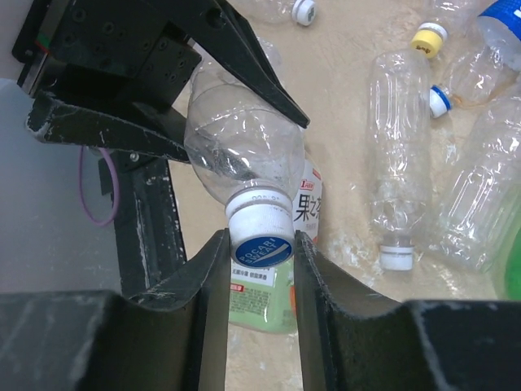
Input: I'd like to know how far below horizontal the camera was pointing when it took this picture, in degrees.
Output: 64
